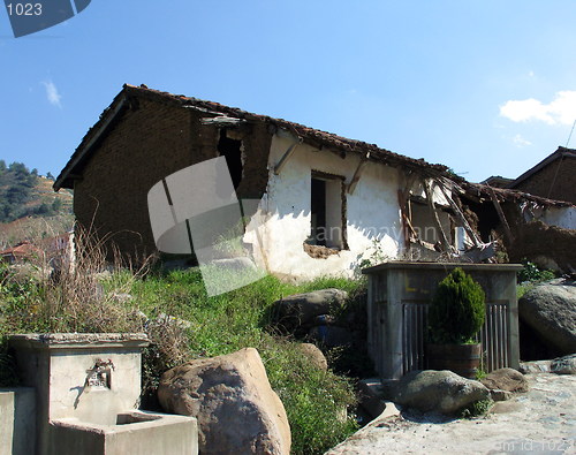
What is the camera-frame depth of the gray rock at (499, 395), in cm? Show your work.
Opposite edges: (489, 392), (512, 393)
Real size across the view ≈ 28.1 cm
Apparent size = √((512 - 489)² + (393 - 392)²) = 23 px
Focal length ≈ 570 px
Distance = focal length · real size / apparent size = 570 · 28.1 / 23 = 696.4 cm
